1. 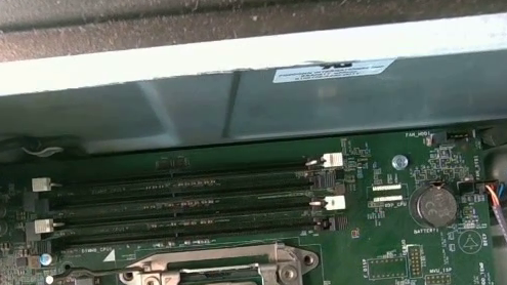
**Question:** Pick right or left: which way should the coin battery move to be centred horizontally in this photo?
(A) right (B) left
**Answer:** (B) left

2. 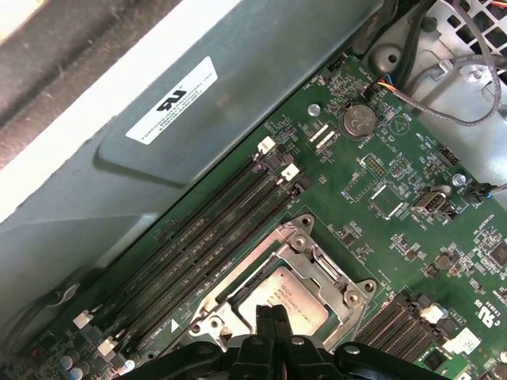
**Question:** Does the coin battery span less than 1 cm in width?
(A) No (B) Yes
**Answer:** (A) No

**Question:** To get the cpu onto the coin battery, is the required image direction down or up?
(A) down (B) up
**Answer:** (B) up

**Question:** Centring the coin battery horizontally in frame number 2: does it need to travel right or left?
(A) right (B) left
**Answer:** (B) left

